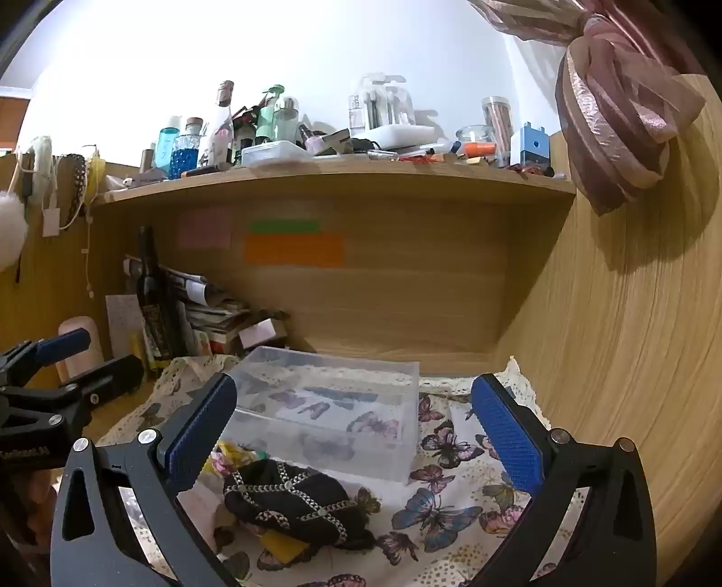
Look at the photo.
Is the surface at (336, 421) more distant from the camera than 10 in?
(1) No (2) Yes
(2) Yes
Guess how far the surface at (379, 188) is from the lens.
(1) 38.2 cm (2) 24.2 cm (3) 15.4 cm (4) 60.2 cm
(1) 38.2 cm
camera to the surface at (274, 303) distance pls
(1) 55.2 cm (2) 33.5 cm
(1) 55.2 cm
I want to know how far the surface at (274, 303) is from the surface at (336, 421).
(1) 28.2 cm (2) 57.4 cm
(1) 28.2 cm
